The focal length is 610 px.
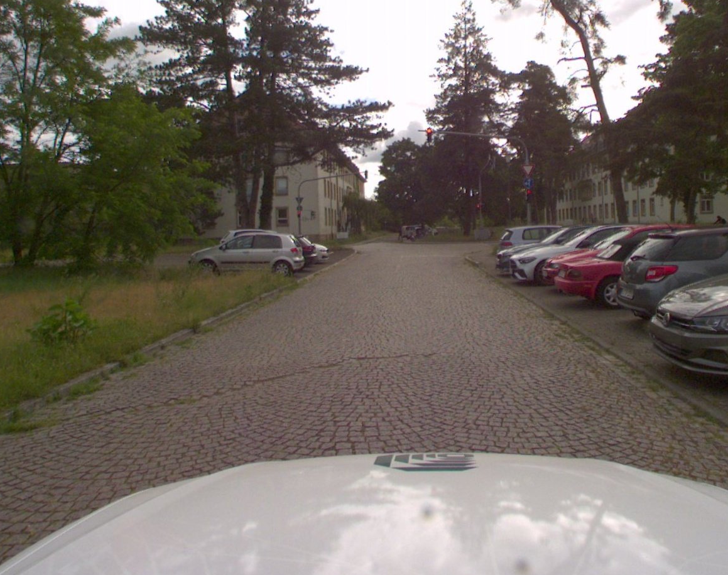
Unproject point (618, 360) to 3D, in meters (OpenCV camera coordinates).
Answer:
(3.00, 0.83, 7.01)

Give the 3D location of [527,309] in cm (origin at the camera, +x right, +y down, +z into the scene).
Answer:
(314, 40, 1144)

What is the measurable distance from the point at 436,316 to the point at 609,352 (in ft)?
11.6

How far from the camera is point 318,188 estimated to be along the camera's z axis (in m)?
69.0

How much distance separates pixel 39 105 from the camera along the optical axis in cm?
2031

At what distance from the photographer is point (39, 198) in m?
20.3

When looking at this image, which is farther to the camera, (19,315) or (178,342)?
(19,315)

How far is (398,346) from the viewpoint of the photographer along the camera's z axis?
7.92m

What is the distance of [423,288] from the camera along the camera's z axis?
15.0 m

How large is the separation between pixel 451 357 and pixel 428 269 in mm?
14791

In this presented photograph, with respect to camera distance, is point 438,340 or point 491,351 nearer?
point 491,351

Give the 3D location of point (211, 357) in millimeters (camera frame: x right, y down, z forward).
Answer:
(-1875, 834, 7998)

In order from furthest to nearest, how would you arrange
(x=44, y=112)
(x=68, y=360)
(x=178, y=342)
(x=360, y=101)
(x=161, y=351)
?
(x=360, y=101), (x=44, y=112), (x=178, y=342), (x=161, y=351), (x=68, y=360)

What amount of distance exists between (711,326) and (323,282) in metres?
13.7

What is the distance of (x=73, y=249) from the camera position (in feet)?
63.7

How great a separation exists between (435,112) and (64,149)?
48.9m

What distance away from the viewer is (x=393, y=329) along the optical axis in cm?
902

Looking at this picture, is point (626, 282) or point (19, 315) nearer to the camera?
point (626, 282)

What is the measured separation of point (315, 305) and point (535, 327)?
4.95 metres

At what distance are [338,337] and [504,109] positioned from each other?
195 ft

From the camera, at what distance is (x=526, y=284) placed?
15.8m

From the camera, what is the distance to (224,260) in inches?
806

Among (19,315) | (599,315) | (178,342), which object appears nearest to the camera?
(178,342)
